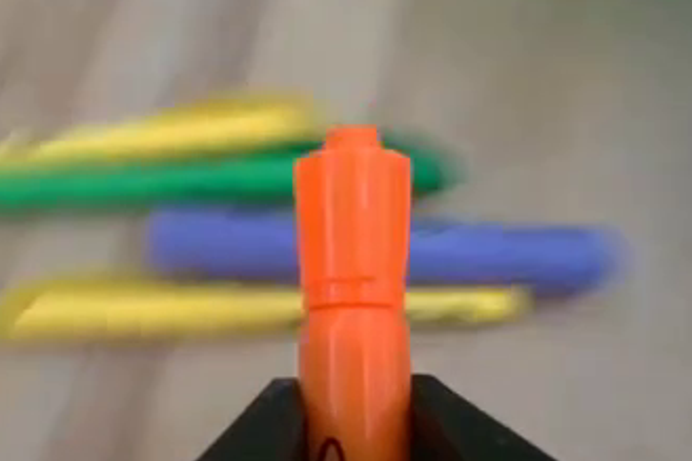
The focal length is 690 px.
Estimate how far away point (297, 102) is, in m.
0.193
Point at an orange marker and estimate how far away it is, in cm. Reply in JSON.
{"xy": [354, 285], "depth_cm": 9.4}
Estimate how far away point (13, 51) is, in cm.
19.7
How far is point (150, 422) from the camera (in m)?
0.166
